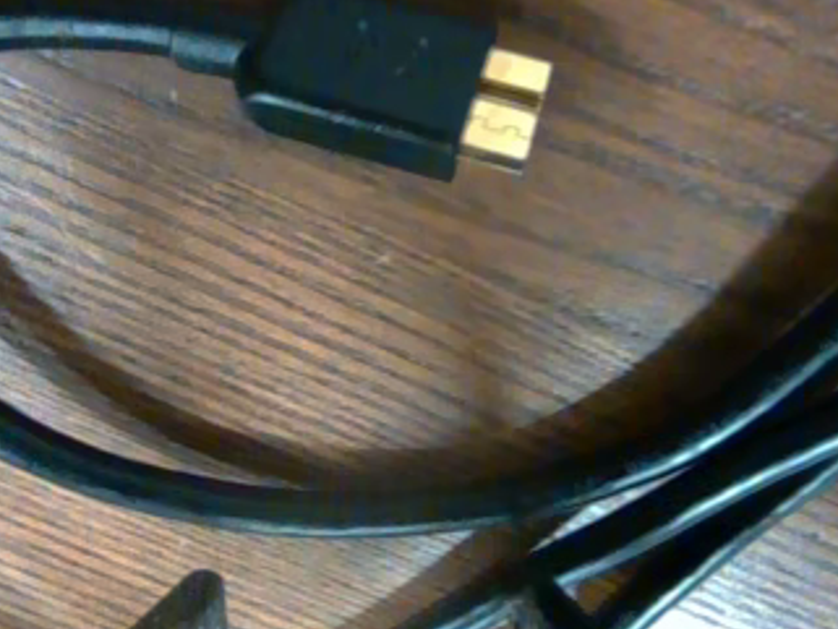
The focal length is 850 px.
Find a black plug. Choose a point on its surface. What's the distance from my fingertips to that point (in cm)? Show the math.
Where the fingertips would meet: at (380, 619), depth ~ 9.5 cm
Black plug: at (392, 79), depth ~ 7.8 cm
Ahead = object depth - fingertip depth = 7.8 - 9.5 = -1.7 cm
Right of the fingertips ~ 0.1 cm
Down from the fingertips ~ -5.6 cm
Straight-line distance = sqrt(ahead**2 + right**2 + down**2) = sqrt((-1.7)**2 + 0.1**2 + (-5.6)**2) = 5.9 cm
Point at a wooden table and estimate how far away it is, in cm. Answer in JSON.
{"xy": [727, 163], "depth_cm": 8.9}
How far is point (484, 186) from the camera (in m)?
0.09
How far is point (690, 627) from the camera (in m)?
0.11
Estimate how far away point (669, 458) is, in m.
0.10
